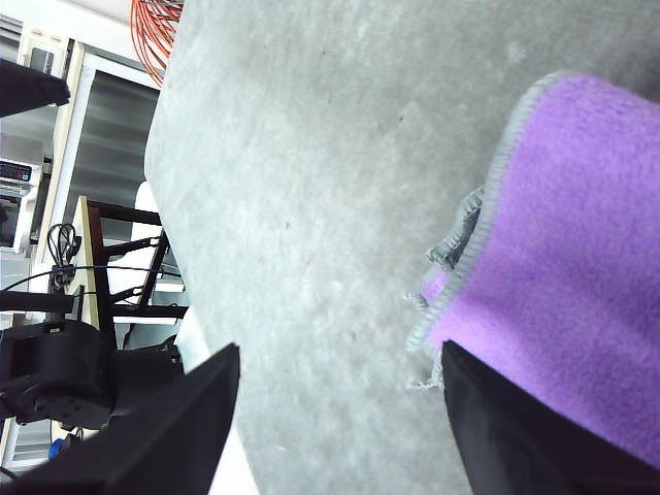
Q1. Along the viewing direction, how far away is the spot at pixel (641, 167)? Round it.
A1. approx. 11 cm

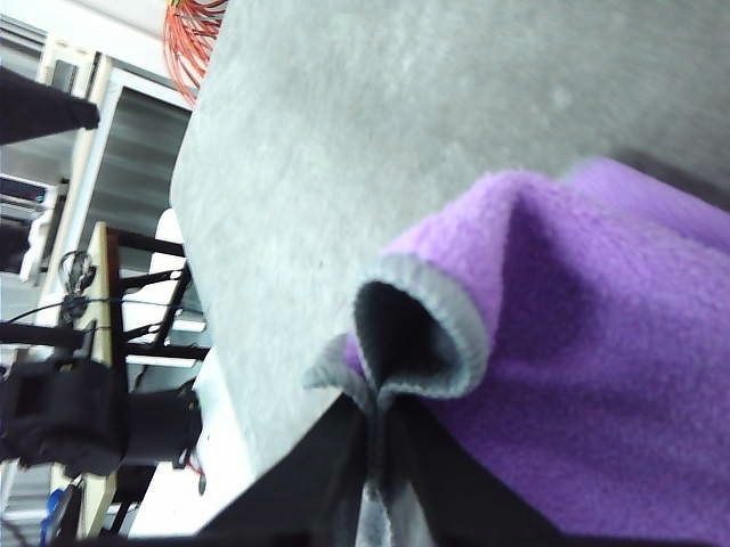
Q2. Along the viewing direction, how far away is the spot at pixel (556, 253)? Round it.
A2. approx. 13 cm

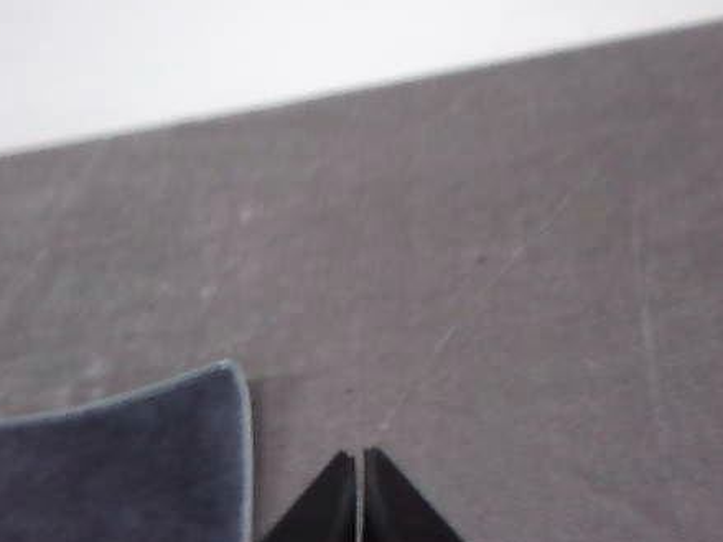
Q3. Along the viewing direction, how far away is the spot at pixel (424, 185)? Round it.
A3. approx. 55 cm

